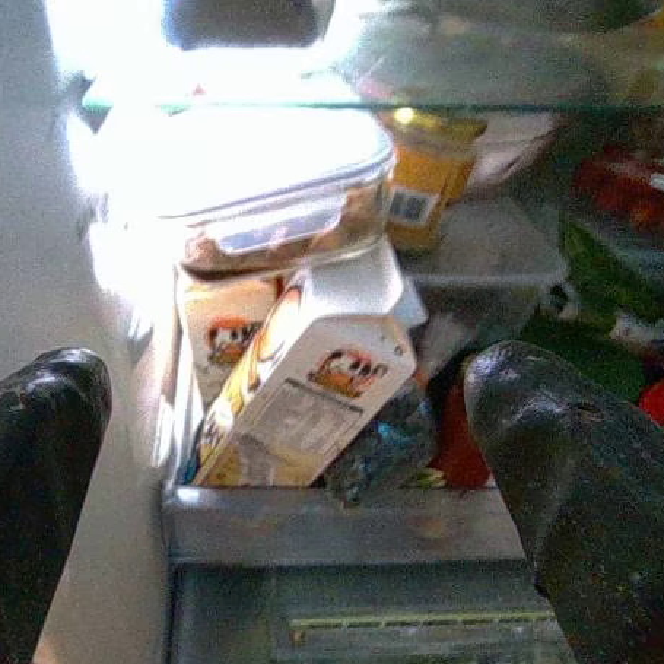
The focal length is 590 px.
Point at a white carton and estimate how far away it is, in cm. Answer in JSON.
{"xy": [330, 353], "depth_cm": 31.9}
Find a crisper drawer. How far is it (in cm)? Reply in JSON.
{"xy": [213, 526], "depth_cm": 40.7}
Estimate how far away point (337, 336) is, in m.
0.312
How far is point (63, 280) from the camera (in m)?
0.223
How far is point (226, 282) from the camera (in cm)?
33.4
